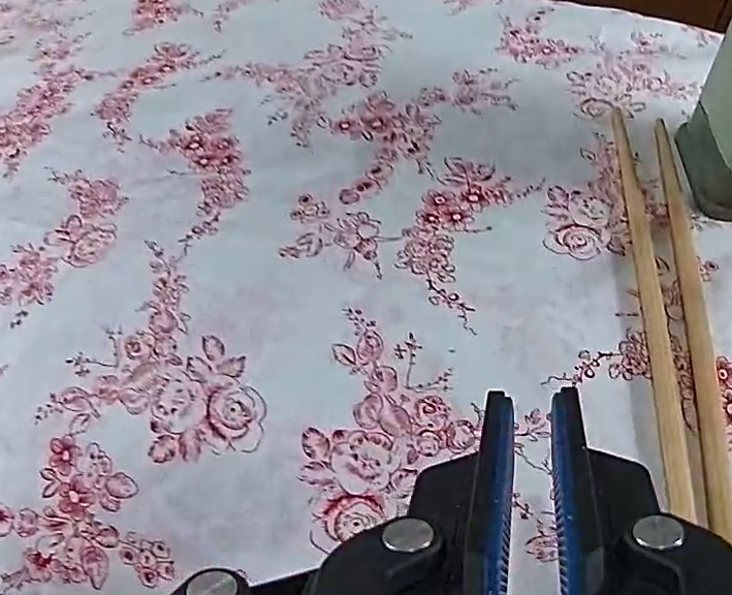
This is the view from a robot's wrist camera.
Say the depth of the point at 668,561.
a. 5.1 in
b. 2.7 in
b.
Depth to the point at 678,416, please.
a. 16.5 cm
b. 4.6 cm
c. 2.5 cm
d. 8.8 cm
a.
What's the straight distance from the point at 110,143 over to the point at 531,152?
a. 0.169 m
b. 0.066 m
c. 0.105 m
a.
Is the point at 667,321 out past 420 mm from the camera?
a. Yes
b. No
b.
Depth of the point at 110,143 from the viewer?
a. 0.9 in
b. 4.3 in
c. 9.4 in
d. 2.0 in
c.
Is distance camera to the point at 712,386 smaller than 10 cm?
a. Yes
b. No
b.
